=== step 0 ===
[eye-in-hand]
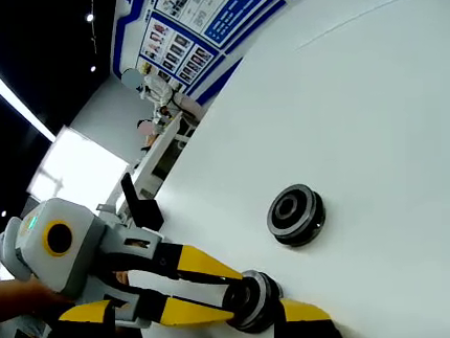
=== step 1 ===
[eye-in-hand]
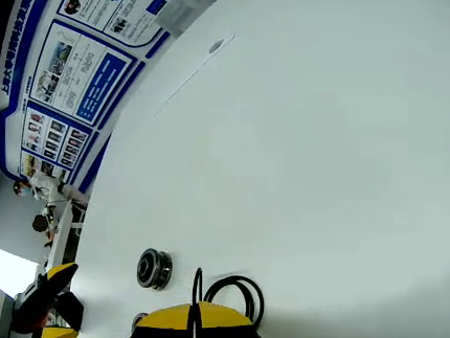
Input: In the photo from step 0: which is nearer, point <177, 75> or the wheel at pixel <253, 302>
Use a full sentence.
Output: For point <177, 75> versus the wheel at pixel <253, 302>, closer to the camera is the wheel at pixel <253, 302>.
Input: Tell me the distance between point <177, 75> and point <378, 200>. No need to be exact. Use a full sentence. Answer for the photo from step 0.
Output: The segment joining point <177, 75> and point <378, 200> has a length of 3669 mm.
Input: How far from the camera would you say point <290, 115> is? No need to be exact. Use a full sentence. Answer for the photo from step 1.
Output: Looking through the camera, point <290, 115> is about 175 mm away.
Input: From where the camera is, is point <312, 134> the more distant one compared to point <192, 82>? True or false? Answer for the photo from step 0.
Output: false
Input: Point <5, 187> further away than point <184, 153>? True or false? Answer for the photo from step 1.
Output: true
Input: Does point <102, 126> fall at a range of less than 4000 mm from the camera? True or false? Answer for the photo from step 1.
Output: true
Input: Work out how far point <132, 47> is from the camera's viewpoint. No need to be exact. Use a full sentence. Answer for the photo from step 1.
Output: Looking through the camera, point <132, 47> is about 1823 mm away.
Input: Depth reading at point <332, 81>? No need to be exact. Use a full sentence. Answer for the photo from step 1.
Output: Point <332, 81> appears at a camera distance of 155 mm.
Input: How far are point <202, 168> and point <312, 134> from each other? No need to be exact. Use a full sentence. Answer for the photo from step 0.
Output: The vector from point <202, 168> to point <312, 134> has a length of 264 mm.
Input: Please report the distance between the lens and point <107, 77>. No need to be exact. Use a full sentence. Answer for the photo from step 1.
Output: Point <107, 77> sits 2009 mm from the camera.
